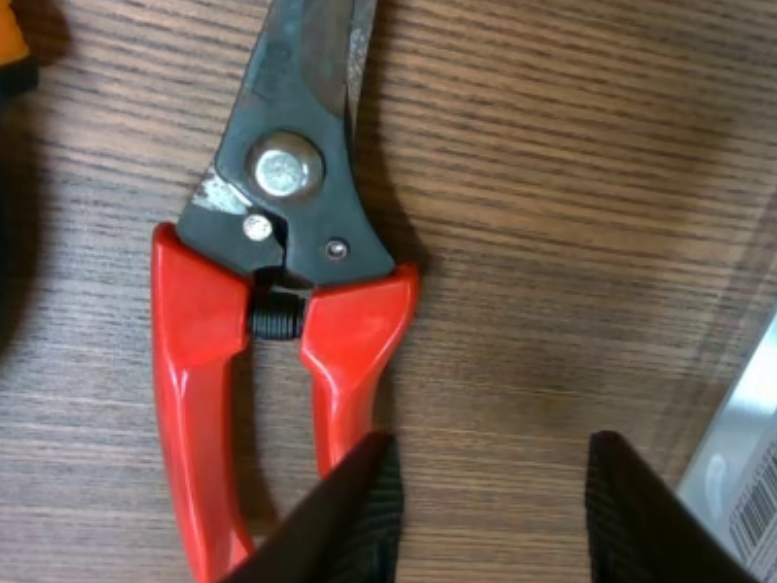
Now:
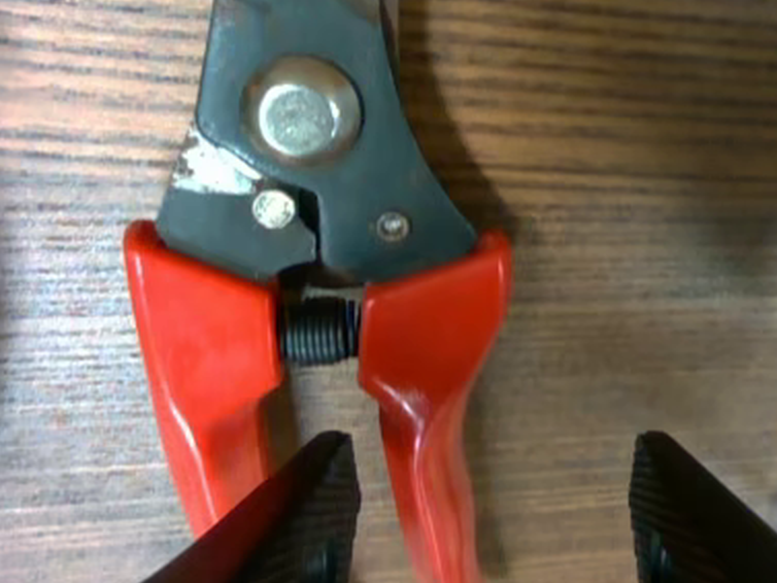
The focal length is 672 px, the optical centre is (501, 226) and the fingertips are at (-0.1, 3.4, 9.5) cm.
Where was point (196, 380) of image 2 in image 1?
[185, 341]
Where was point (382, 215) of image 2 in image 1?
[330, 241]
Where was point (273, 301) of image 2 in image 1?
[247, 291]
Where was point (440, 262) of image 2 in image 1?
[366, 279]
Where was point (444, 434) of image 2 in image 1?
[356, 402]
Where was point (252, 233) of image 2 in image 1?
[240, 242]
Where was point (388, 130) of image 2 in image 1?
[340, 186]
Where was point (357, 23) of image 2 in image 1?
[328, 117]
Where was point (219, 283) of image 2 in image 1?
[212, 273]
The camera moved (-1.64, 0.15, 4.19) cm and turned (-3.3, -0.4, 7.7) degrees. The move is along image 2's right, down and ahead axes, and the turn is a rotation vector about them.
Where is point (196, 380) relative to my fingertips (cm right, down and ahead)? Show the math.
Match in image 1: (185, 341)
Lens distortion: small
With the camera's turn undone = (185, 341) rotated by (3.3, 0.4, -7.7) degrees = (209, 342)
Parallax in y = 342 - 380 = -38 px
Pixels from centre = 342 - 226 = 116 px
Depth = (focal length × move down - pixels from centre × move ahead) / parallax = (672 × 0.15 - 116 × 4.19) / (-38) = (100.8 - 486.04) / (-38) = -385.24 / (-38) = 10.1 cm
Right of the camera = (x - centre x) × depth / focal length = (196 - 501) × 10.1 / 672 = -4.6 cm
Down from the camera = (y - centre y) × depth / focal length = (380 - 226) × 10.1 / 672 = 2.3 cm
Offset = (right, down, depth) - fingertips = (-4.6, 2.3, 10.1) - (-0.1, 3.4, 9.5) = (-4.5, -1.1, 0.6) cm
Between the fingers? maybe
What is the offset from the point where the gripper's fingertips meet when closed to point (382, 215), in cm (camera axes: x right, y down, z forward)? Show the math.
Match in image 1: (330, 241)
Lens distortion: small
With the camera's turn undone = (330, 241) rotated by (3.3, 0.4, -7.7) degrees = (336, 225)
Parallax in x = 336 - 382 = -46 px
Pixels from centre = 336 - 501 = -165 px
Depth = (focal length × move right - pixels from centre × move ahead) / parallax = (672 × (-1.64) - (-165) × 4.19) / (-46) = (-1102.08 - (-691.35)) / (-46) = -410.73 / (-46) = 8.9 cm
Right of the camera = (x - centre x) × depth / focal length = (382 - 501) × 8.9 / 672 = -1.6 cm
Down from the camera = (y - centre y) × depth / focal length = (215 - 226) × 8.9 / 672 = -0.1 cm
Offset = (right, down, depth) - fingertips = (-1.6, -0.1, 8.9) - (-0.1, 3.4, 9.5) = (-1.5, -3.5, -0.6) cm
Between the fingers? no
